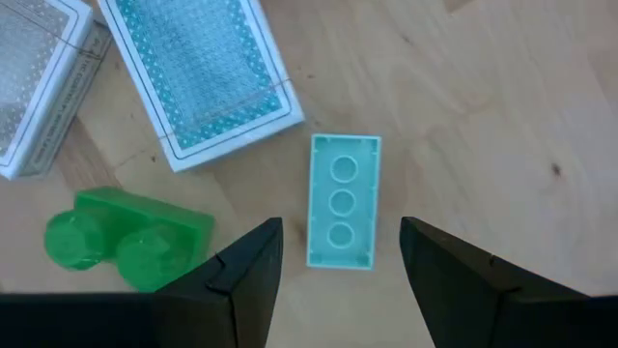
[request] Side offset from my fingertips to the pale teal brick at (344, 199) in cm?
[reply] Right 0.4 cm.
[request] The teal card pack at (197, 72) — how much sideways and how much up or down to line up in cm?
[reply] Left 6.1 cm; up 5.0 cm.
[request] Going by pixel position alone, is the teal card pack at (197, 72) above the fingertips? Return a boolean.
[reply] True.
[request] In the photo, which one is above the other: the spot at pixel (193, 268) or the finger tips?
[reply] The finger tips.
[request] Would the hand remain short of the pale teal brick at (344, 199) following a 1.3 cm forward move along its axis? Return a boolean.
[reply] True
